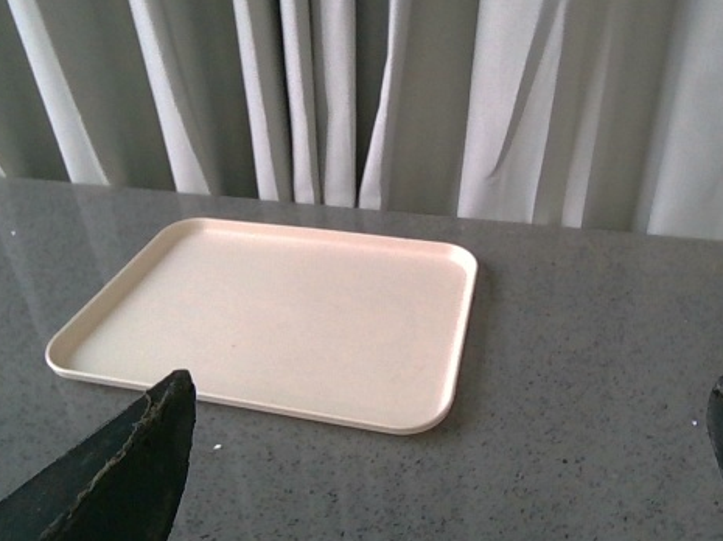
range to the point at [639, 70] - 531 millimetres
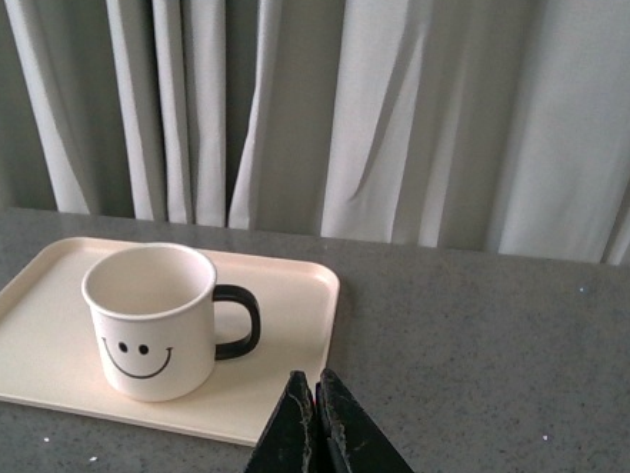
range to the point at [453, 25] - 500 millimetres
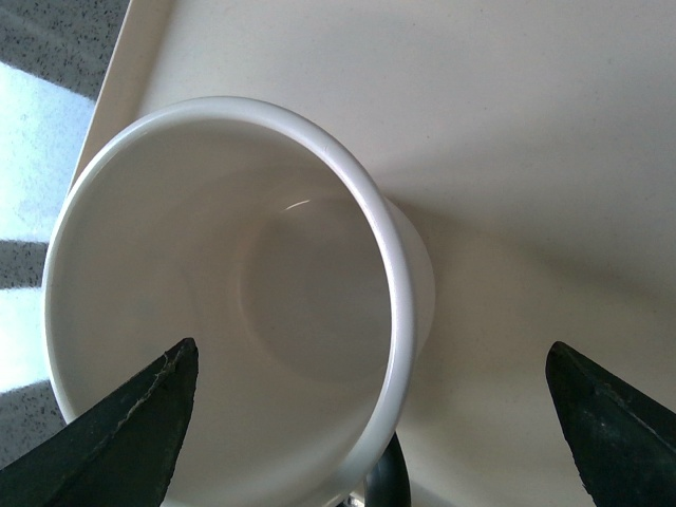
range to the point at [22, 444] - 226 millimetres
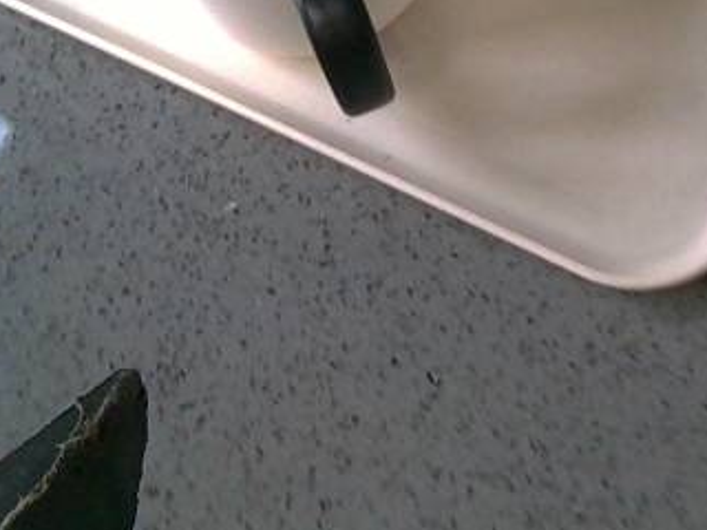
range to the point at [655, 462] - 222 millimetres
